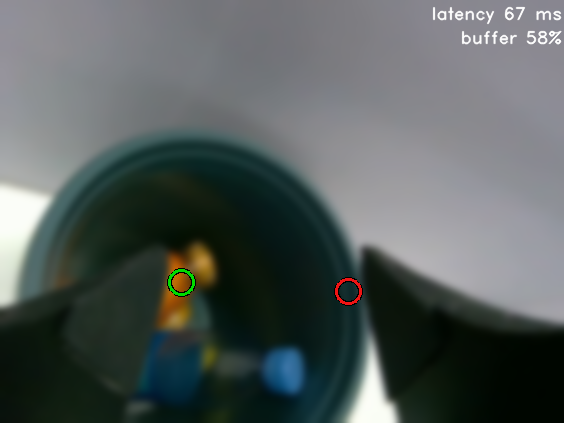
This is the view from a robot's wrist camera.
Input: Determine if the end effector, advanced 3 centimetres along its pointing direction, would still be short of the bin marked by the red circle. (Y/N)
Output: Y
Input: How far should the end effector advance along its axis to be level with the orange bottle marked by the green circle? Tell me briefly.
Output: 7.5 centimetres in the pointing direction.
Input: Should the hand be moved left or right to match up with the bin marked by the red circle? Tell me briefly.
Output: The answer is right.
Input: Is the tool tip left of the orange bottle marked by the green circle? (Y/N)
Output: N
